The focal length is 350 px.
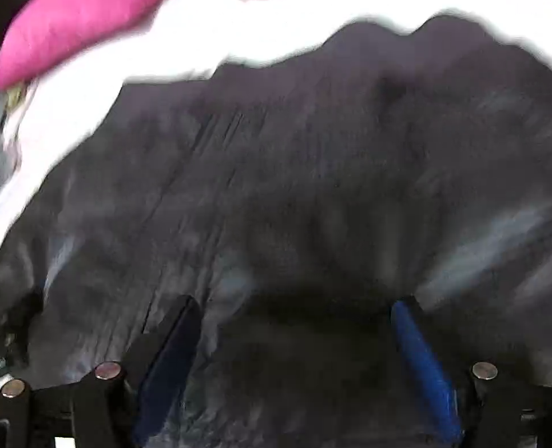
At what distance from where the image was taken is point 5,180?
537mm

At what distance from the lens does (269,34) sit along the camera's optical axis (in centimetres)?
37.8

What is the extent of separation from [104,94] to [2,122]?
0.31 metres

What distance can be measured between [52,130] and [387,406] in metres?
0.65

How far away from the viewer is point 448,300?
114 millimetres

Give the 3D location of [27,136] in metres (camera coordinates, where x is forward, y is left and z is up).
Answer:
(0.545, 0.487, 0.161)

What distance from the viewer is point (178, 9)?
447 millimetres

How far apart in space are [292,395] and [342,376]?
19mm

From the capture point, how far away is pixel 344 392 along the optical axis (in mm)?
108

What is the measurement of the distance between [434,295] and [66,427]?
122mm

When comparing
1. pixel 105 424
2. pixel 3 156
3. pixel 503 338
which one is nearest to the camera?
pixel 105 424

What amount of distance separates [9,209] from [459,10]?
2.097 ft

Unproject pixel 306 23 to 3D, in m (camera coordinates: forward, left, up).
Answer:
(0.360, -0.033, 0.232)

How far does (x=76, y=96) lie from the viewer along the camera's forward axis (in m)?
0.48

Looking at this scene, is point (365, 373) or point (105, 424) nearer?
point (105, 424)

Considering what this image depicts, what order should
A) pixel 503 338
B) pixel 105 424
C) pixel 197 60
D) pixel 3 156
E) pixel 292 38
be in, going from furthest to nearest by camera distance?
pixel 3 156
pixel 197 60
pixel 292 38
pixel 503 338
pixel 105 424

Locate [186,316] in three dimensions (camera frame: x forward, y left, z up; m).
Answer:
(0.104, 0.028, -0.029)

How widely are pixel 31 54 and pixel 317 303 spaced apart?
2.053 ft

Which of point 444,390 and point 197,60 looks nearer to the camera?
point 444,390

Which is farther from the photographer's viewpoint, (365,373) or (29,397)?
(365,373)

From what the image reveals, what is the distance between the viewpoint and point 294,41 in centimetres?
34.3

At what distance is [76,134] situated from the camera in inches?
18.74

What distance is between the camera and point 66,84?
483 millimetres
